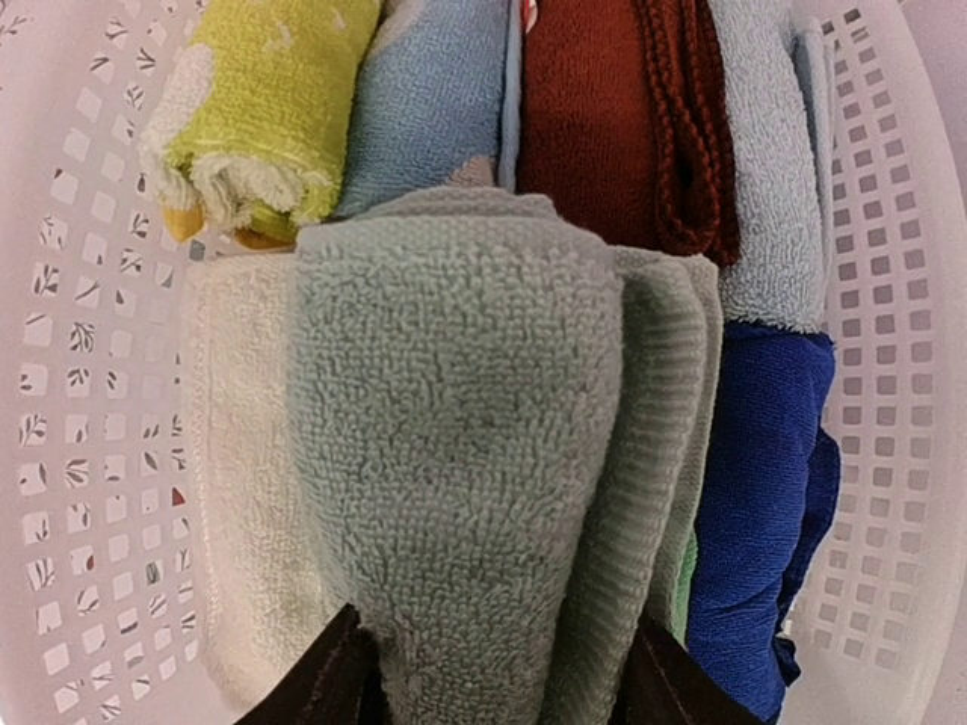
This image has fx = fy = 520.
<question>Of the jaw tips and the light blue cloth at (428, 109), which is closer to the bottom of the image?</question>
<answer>The jaw tips.</answer>
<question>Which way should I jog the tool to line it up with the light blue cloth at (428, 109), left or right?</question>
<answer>Left.</answer>
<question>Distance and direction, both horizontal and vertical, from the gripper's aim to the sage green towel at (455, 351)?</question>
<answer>5 mm to the left, 59 mm up.</answer>
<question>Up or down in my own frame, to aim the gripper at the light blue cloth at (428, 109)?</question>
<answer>Up.</answer>
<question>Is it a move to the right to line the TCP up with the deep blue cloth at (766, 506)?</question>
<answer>Yep.</answer>
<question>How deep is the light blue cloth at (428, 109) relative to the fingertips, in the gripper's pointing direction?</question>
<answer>Approx. 77 mm.</answer>
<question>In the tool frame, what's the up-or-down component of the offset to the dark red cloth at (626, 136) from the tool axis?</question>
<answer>88 mm up.</answer>
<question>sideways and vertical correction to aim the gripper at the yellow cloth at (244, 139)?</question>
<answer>51 mm to the left, 89 mm up.</answer>
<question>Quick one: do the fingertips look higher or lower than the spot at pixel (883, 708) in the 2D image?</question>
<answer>Higher.</answer>
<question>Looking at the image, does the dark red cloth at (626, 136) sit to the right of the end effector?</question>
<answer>Yep.</answer>
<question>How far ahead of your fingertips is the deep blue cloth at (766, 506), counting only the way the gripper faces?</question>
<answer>Approx. 36 mm.</answer>
